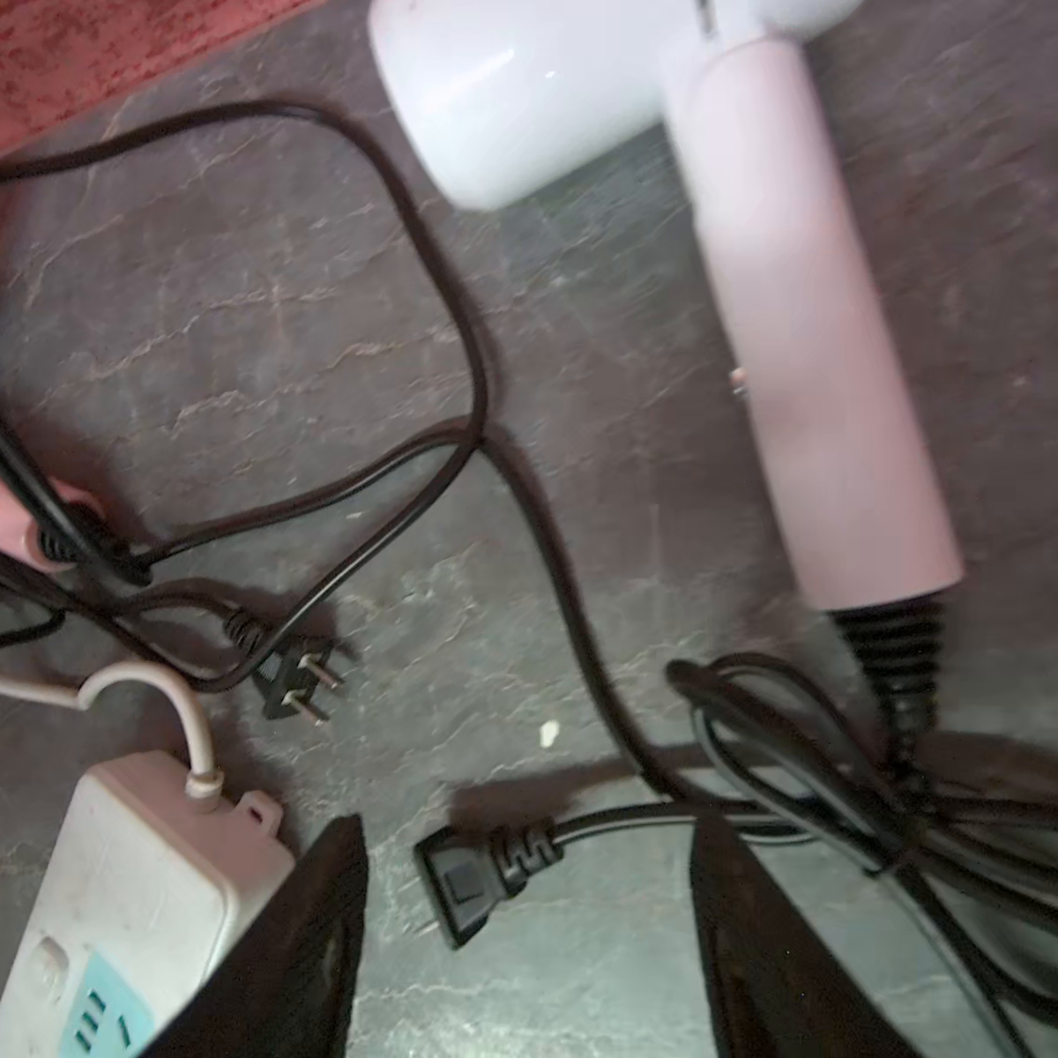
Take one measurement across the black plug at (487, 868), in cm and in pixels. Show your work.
True size ≈ 2.6 cm
Endpoints: (450, 826), (512, 897)
Size in pixels = √((512 - 450)² + (897 - 826)²) = 94 px
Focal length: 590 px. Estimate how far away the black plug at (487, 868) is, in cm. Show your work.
Distance from the camera = focal length × true size / size in pixels = 590 × 2.6 / 94 = 16.3 cm
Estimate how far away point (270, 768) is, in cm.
21.4
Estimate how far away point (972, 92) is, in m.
0.16
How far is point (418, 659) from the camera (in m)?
0.20
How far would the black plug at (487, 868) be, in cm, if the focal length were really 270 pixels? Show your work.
Distance from the camera = focal length × true size / size in pixels = 270 × 2.6 / 94 = 7.5 cm
